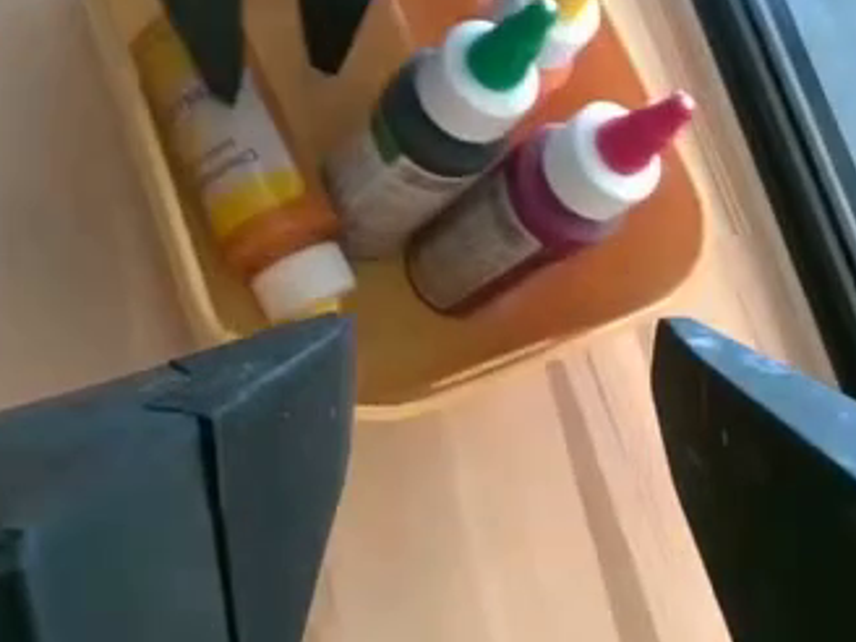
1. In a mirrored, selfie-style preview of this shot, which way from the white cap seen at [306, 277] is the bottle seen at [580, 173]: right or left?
left
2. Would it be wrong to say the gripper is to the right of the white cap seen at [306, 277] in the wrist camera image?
no
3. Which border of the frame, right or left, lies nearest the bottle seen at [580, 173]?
right
